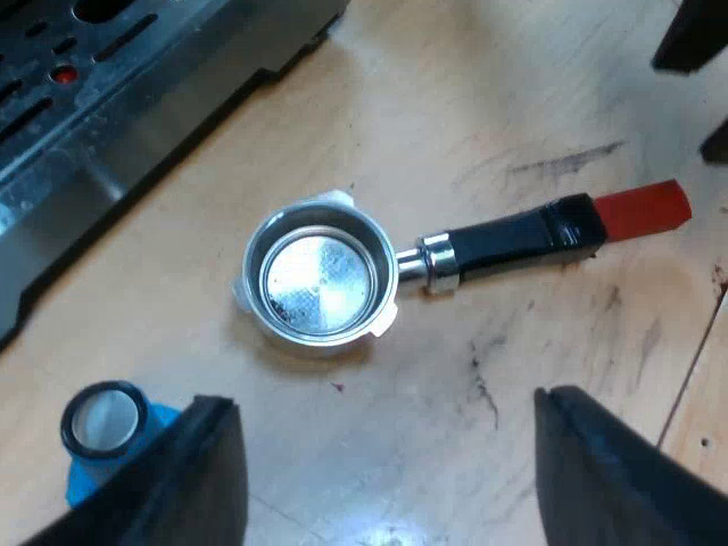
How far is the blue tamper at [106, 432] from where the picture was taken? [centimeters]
20 cm
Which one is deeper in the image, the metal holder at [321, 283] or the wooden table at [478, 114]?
the wooden table
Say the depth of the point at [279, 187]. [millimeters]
331 mm
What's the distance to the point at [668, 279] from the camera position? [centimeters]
33 cm
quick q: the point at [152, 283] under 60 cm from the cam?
yes
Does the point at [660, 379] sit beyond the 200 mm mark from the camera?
yes
